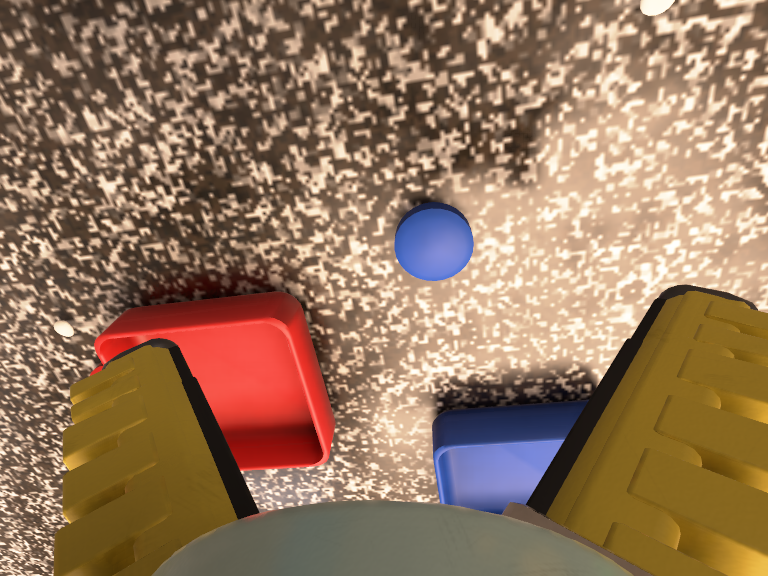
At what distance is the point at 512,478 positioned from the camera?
0.26 m

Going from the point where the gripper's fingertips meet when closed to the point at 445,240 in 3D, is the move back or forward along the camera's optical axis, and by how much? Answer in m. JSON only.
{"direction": "forward", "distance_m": 0.062}

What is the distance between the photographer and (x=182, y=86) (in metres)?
0.17

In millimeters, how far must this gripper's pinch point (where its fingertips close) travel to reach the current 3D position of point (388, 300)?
91

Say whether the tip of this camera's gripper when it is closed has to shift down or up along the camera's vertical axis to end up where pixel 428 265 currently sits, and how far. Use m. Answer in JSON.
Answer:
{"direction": "up", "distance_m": 0.028}

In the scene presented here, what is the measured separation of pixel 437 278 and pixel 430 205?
0.101 feet

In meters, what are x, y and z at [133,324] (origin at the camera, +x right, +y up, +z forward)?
(-0.109, -0.016, 0.197)

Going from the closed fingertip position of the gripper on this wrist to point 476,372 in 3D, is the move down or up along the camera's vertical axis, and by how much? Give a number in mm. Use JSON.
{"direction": "down", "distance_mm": 22}

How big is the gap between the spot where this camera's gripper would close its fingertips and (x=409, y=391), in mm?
120

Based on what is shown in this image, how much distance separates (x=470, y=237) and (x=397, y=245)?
0.03m

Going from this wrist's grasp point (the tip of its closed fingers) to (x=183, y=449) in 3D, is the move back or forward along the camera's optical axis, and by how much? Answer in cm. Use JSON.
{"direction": "back", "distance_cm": 3.8}

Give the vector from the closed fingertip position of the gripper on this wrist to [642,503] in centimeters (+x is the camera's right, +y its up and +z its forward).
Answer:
(2.7, -0.8, -5.9)

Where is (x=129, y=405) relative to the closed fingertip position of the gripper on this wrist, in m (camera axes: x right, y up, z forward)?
(-0.057, -0.004, -0.026)

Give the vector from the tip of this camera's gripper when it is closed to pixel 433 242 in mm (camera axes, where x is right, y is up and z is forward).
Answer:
(14, 37, 63)

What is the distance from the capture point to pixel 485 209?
0.18 m

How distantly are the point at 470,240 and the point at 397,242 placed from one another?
0.095 feet

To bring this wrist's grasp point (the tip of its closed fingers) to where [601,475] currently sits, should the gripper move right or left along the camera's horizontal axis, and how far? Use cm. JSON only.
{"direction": "right", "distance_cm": 2.3}

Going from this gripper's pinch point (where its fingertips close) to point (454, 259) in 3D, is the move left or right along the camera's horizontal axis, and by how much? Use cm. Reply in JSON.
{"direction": "right", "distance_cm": 2.2}

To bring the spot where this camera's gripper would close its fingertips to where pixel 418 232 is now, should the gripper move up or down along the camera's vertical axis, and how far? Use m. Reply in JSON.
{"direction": "up", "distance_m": 0.041}

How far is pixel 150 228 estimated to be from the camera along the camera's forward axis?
196mm
